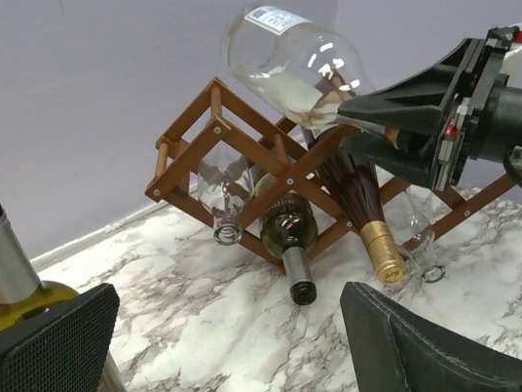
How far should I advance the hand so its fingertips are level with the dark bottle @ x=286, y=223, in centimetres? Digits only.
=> 26.7
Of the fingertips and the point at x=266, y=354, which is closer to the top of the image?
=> The fingertips
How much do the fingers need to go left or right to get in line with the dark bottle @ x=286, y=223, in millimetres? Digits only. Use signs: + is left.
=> -56
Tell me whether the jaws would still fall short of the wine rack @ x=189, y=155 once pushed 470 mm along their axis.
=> No
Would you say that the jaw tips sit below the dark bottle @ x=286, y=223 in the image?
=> Yes
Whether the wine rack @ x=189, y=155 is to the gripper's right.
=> No
